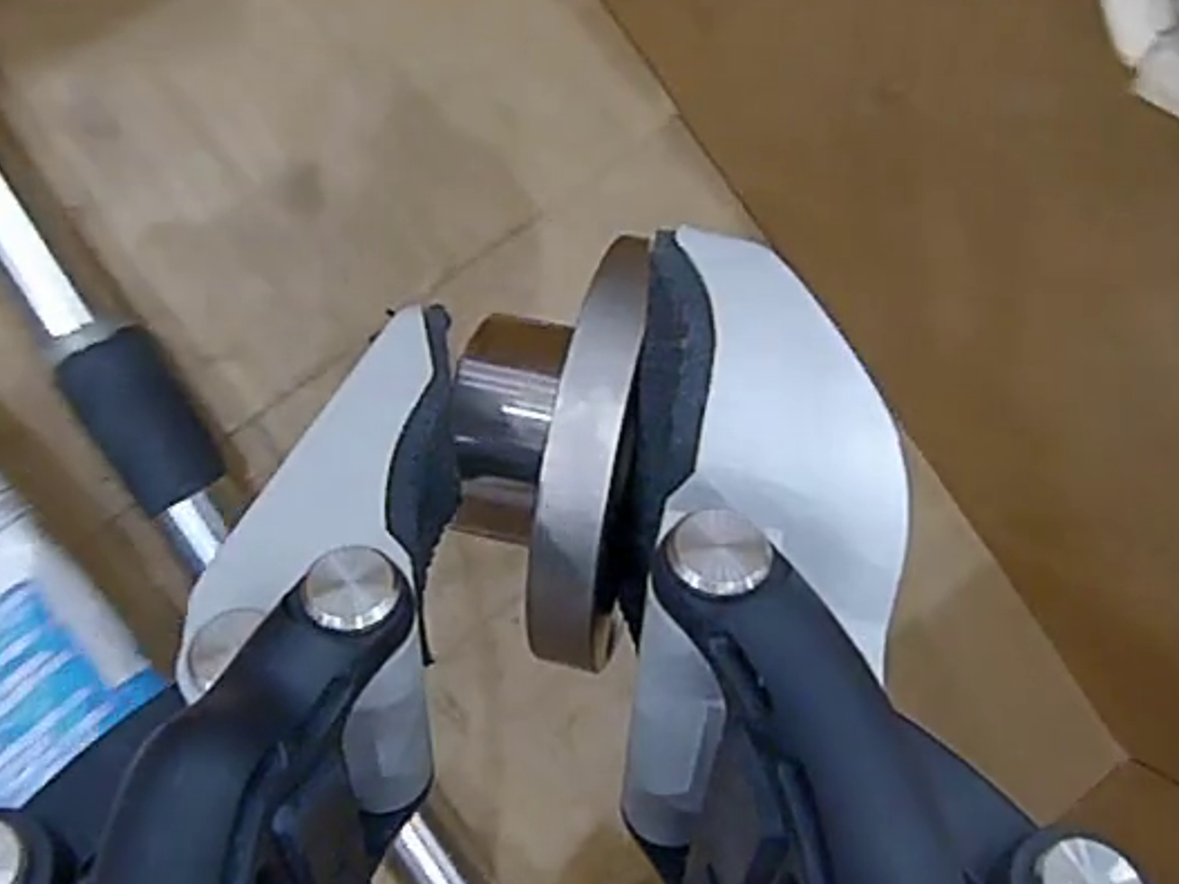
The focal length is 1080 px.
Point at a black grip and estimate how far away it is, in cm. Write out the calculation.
Location: (124, 390)
Endpoints: (93, 342), (187, 497)
Apparent size = sqrt((187 - 93)^2 + (497 - 342)^2) = 181 px
True size: about 3.4 cm
Distance from the camera = focal length * true size / apparent size = 1080 * 3.4 / 181 = 20.3 cm
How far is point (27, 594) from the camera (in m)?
0.183
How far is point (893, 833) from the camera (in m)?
0.074
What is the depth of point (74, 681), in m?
0.182
